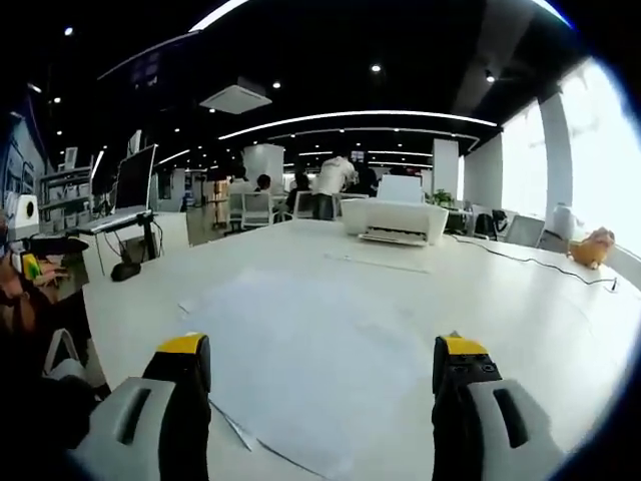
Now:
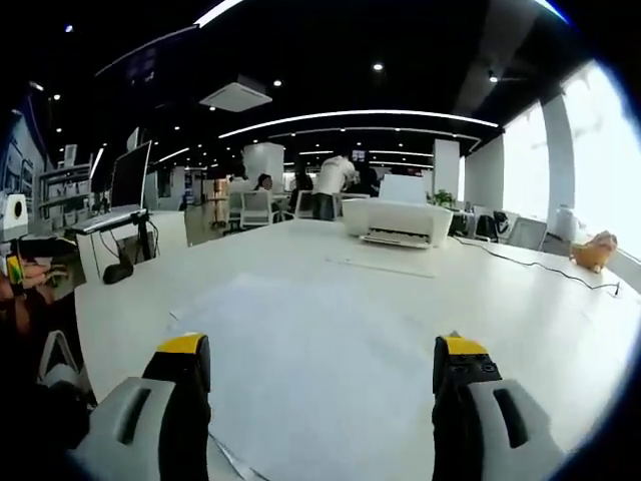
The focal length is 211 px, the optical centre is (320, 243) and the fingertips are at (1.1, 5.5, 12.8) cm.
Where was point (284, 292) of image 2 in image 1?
[286, 287]
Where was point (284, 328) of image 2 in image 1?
[286, 319]
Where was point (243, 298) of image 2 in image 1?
[247, 293]
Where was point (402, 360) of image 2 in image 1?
[398, 352]
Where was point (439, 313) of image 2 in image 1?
[435, 308]
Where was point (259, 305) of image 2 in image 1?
[262, 299]
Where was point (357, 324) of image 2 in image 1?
[355, 315]
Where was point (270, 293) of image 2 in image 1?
[273, 288]
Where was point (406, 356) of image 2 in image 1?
[402, 347]
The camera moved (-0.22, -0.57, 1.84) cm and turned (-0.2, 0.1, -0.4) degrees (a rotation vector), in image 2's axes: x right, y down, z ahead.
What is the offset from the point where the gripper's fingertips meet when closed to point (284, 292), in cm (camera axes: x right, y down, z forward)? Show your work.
Same point in image 1: (286, 287)
Lens distortion: small
With the camera's turn undone = (286, 287) rotated by (0.2, -0.1, 0.4) degrees = (285, 286)
Shift in y = 286 - 292 = -6 px, too small to triangulate
Estimated depth: about 37.7 cm
Right of the camera: about -6.6 cm
Down from the camera: about 8.9 cm
From the fingertips = (right, down, depth) - fingertips = (-6.6, 8.9, 37.7) - (1.1, 5.5, 12.8) = (-7.7, 3.4, 24.9) cm
Between the fingers? no
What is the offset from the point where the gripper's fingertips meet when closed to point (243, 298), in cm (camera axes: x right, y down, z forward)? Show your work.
Same point in image 1: (247, 293)
Lens distortion: small
With the camera's turn undone = (247, 293) rotated by (0.2, -0.1, 0.4) degrees = (246, 292)
Shift in y = 292 - 298 = -6 px, too small to triangulate
Estimated depth: about 34.3 cm
Right of the camera: about -13.5 cm
Down from the camera: about 9.5 cm
From the fingertips = (right, down, depth) - fingertips = (-13.5, 9.5, 34.3) - (1.1, 5.5, 12.8) = (-14.6, 4.0, 21.5) cm
Between the fingers? no
